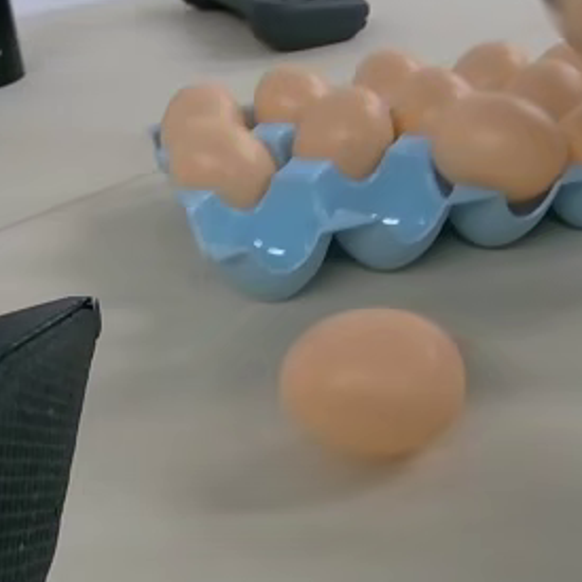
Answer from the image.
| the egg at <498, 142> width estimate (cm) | 4.9 |
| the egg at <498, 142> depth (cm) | 30.4 |
